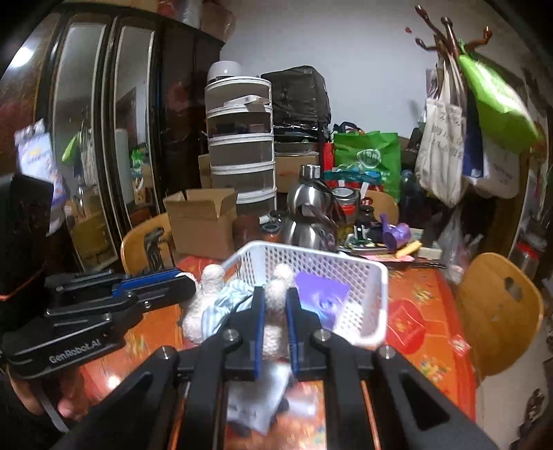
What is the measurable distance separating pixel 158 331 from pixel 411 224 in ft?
3.961

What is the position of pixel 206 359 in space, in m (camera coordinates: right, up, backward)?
(-0.025, -0.044, -0.064)

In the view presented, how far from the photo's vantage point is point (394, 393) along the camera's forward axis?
4.6 cm

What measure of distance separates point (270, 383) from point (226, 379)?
23.9 centimetres

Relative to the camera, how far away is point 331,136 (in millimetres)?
1161

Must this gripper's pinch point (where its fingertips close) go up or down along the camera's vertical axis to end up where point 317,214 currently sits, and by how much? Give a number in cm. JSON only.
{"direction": "up", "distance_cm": 9.0}

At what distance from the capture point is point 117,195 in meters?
0.736

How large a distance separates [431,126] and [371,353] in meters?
0.861

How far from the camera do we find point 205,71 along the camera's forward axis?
3.260 ft

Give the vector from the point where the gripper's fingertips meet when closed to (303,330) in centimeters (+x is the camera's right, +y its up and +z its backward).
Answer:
(1.1, -0.4, 4.3)

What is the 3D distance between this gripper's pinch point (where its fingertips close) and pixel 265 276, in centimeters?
39.3

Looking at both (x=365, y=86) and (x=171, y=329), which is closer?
(x=171, y=329)

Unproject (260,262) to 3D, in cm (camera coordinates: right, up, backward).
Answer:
(-3.6, -5.9, -49.5)

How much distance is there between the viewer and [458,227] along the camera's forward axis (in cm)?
62.3

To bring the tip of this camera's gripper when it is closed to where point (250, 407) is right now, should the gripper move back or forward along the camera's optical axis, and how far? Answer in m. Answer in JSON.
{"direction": "forward", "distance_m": 0.094}

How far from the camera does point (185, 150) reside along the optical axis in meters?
1.096

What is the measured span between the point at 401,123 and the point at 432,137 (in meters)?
0.647

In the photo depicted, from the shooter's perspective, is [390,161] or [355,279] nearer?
[355,279]

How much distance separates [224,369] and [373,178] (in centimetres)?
109.0

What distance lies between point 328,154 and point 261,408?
1172mm

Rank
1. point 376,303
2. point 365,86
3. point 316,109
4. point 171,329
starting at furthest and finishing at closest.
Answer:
1. point 365,86
2. point 316,109
3. point 171,329
4. point 376,303

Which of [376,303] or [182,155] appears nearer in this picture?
[376,303]

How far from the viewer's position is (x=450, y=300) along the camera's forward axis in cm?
39.5

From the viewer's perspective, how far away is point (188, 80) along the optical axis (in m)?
0.898

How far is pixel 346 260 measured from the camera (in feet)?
1.337

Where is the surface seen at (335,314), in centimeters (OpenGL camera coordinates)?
(10.1, -13.1, -33.2)

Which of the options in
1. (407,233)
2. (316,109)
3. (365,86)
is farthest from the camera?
(365,86)
